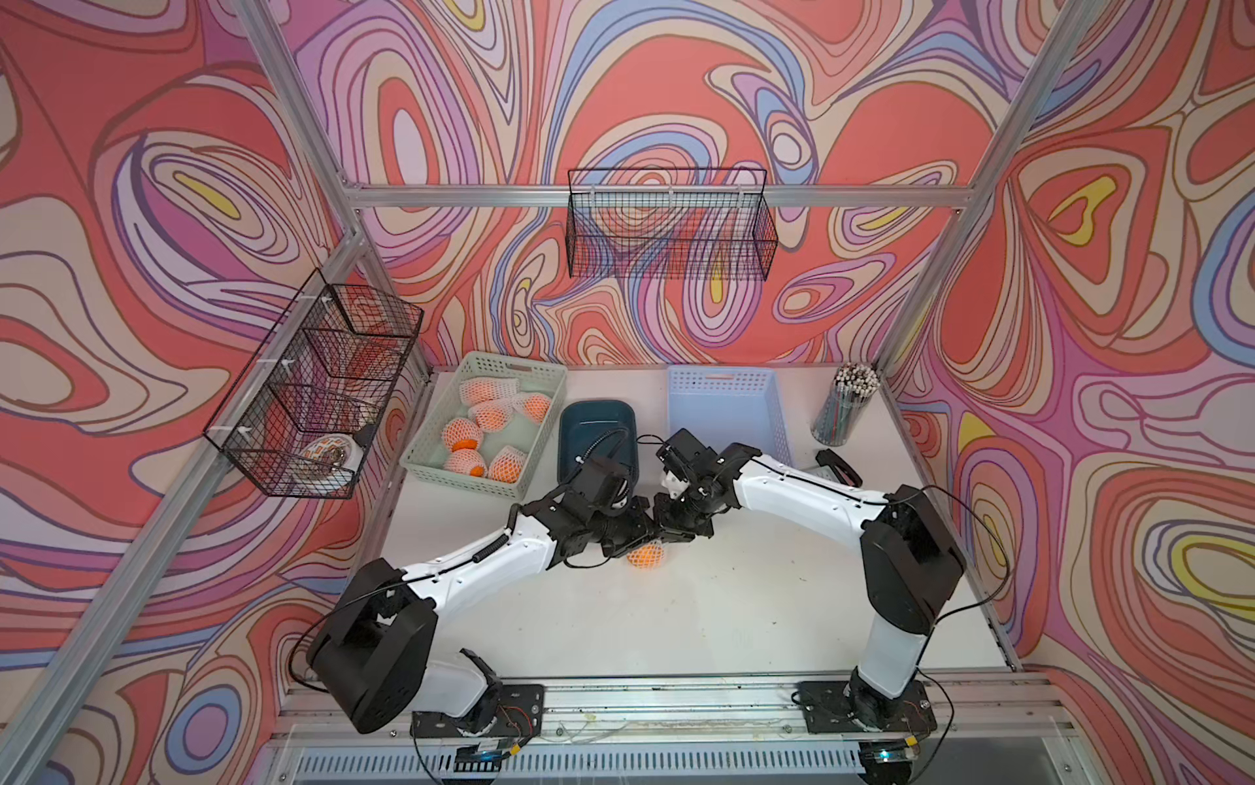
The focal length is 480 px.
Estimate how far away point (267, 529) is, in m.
0.738
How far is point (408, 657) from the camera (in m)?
0.413
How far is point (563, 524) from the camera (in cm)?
61.0
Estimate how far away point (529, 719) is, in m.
0.734
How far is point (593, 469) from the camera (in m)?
0.659
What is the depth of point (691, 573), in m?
0.898
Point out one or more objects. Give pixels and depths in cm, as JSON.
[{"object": "cup of pencils", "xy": [853, 384], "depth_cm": 94.0}, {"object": "netted orange left middle", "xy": [459, 428], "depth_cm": 101.0}, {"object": "netted orange front left", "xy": [467, 462], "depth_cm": 95.6}, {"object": "item in left wire basket", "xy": [338, 450], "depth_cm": 72.2}, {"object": "green plastic basket", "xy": [425, 451], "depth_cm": 102.5}, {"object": "netted orange back right", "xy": [534, 405], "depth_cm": 107.1}]
